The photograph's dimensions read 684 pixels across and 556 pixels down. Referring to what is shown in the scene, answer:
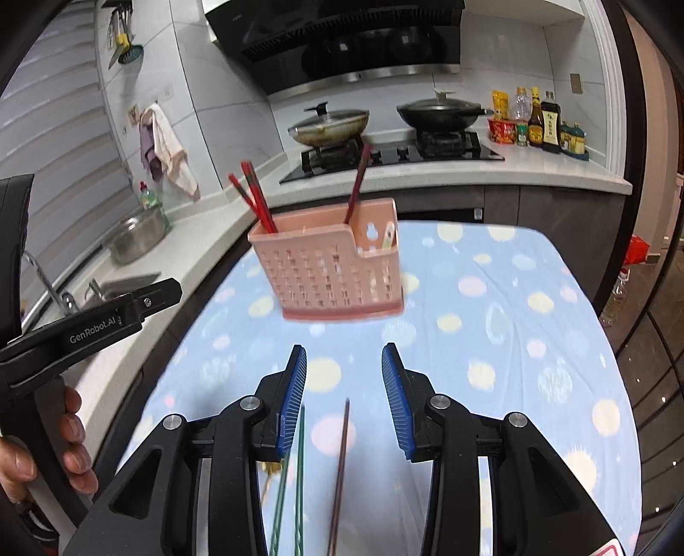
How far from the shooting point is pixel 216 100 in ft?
2.257

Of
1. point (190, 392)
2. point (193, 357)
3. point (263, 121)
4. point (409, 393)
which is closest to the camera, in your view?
point (409, 393)

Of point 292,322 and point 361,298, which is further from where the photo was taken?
point 292,322

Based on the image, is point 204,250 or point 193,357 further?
point 204,250

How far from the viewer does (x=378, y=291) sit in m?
0.343

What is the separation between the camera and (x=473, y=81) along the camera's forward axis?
820 millimetres

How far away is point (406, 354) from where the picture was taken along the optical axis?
1.017 ft

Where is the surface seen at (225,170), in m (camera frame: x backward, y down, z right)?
(-0.790, -0.407, -0.407)

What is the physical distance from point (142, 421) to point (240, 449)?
395 millimetres

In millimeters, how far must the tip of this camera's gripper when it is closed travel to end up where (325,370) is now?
199

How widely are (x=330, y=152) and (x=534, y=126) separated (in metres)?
0.877

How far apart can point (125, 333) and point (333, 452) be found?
22.1 centimetres

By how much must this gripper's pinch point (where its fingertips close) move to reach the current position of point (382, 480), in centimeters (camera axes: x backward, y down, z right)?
(-7.1, 14.5, 3.6)

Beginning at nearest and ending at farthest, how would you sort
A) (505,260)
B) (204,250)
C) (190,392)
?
(190,392) < (505,260) < (204,250)

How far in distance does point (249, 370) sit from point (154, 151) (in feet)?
2.731

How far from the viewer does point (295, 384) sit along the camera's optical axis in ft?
0.318

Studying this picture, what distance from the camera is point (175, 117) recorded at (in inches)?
24.09

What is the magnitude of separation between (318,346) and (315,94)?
1192mm

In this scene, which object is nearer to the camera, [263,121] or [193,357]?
[193,357]

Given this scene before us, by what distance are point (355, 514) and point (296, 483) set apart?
0.224ft

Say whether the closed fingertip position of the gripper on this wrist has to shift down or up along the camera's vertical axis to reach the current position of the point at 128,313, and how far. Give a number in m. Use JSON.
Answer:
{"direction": "up", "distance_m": 0.024}

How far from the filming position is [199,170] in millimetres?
740

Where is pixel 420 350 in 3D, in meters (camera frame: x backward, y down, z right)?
(-0.309, 0.076, 0.094)

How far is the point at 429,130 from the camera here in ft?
2.600

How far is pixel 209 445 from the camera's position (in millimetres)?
64

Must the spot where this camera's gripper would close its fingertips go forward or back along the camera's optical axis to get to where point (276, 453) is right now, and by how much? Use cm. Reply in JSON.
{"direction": "back", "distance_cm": 6.5}

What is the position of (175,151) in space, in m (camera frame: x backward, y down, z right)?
(-0.661, -0.449, -0.557)
